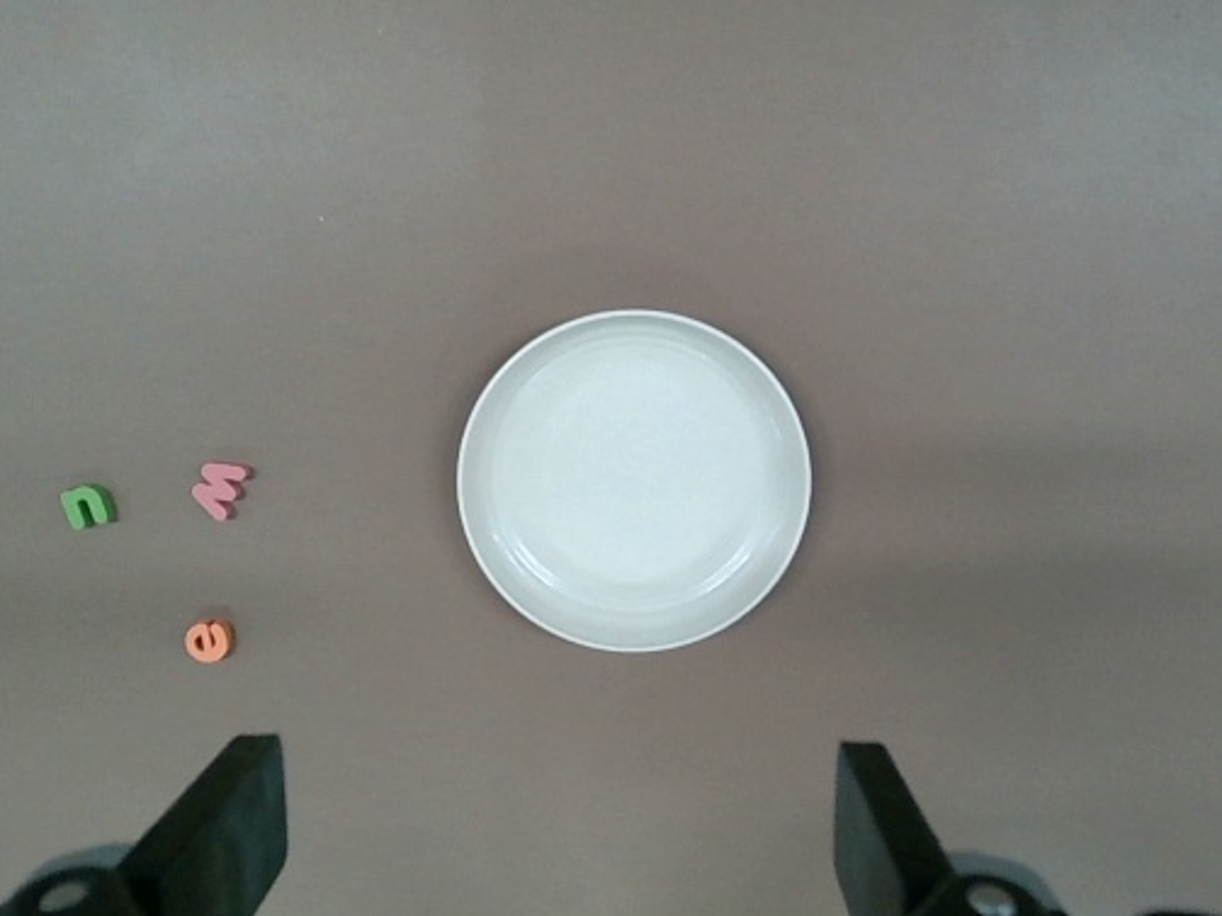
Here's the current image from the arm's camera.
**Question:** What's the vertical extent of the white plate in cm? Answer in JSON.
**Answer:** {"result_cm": 1.7}

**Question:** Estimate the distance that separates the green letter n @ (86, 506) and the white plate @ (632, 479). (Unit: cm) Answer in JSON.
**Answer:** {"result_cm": 32.5}

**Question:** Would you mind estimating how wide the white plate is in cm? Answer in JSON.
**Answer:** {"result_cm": 19.9}

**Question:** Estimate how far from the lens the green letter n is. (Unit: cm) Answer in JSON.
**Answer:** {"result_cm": 55.4}

